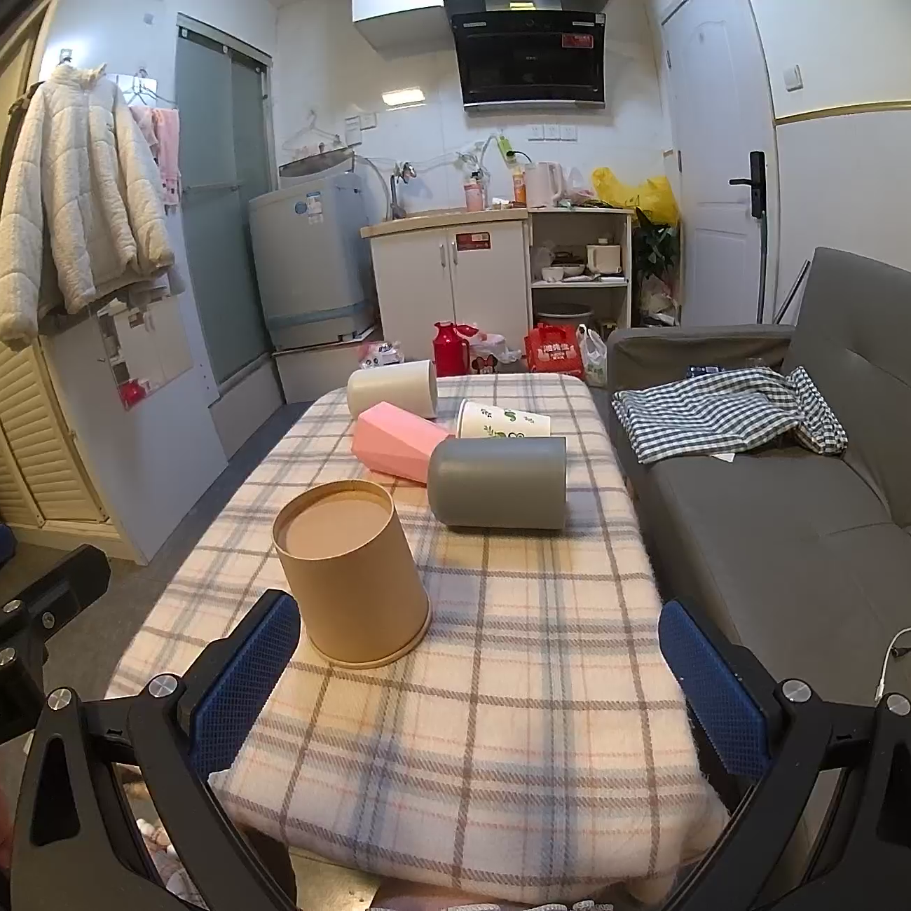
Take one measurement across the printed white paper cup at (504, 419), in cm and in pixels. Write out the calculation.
Physical size: about 8.3 cm
Opposite edges: (457, 419), (551, 419)
Size in pixels = 551 - 457 = 94 px
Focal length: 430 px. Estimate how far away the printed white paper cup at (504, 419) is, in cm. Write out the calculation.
Depth = focal length * physical size / size in pixels = 430 * 8.3 / 94 = 38.0 cm
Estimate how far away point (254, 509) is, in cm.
38.5
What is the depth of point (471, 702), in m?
0.21
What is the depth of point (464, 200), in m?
1.93
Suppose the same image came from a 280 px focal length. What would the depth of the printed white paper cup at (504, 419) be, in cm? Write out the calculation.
Depth = focal length * physical size / size in pixels = 280 * 8.3 / 94 = 24.7 cm
